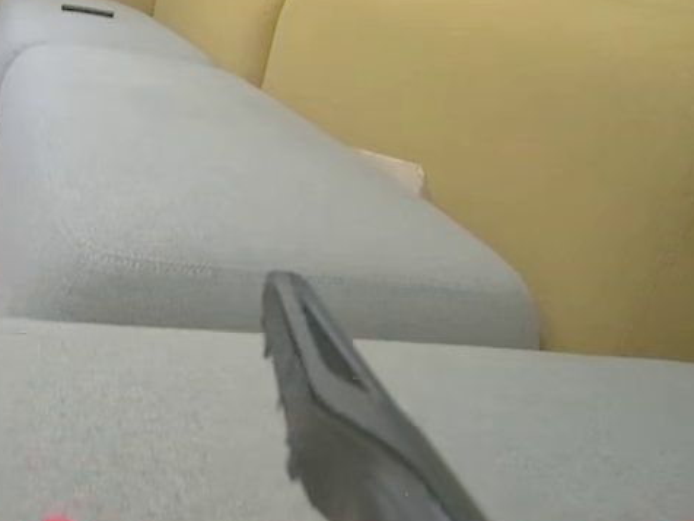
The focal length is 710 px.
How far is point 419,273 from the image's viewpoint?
0.801 m

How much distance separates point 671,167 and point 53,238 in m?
0.624

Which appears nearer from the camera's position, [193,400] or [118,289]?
[193,400]

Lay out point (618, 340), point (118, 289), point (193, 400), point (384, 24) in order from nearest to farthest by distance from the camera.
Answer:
point (193, 400), point (118, 289), point (618, 340), point (384, 24)

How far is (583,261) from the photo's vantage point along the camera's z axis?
2.939ft

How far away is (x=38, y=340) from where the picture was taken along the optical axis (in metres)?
0.404

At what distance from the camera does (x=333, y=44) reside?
1458 millimetres

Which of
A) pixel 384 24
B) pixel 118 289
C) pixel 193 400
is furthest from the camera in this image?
pixel 384 24

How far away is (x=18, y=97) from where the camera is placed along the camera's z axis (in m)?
1.151

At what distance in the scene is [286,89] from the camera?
1.609m

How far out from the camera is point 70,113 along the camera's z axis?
37.78 inches

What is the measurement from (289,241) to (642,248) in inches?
14.41

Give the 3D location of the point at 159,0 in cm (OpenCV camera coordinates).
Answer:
(-68.6, -99.4, 261.5)

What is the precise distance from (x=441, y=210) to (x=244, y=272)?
1.589ft

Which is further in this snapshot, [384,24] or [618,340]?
[384,24]

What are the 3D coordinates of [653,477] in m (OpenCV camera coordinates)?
(0.165, 0.121, 0.466)

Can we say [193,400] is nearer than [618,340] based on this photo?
Yes

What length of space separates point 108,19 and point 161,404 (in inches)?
70.84

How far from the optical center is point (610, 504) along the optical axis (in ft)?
1.382

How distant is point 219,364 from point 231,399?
0.145 feet

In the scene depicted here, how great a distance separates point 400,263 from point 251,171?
212 mm

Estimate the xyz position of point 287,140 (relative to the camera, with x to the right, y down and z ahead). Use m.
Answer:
(-0.087, -0.180, 1.096)

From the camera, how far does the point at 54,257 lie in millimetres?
643
